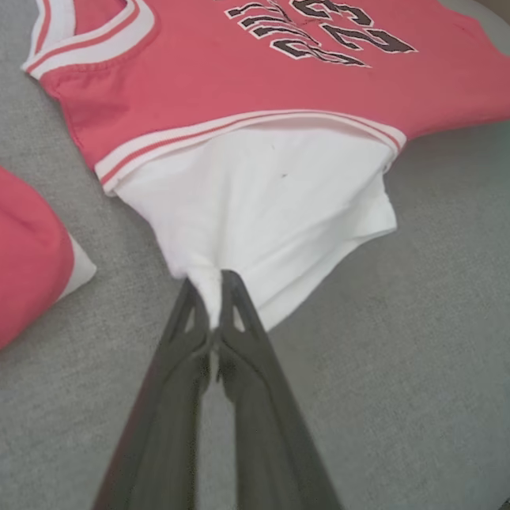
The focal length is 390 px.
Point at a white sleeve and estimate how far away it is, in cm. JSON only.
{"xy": [259, 217], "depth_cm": 13.5}
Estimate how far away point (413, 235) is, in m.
0.24
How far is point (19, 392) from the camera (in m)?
0.14
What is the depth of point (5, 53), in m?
0.20
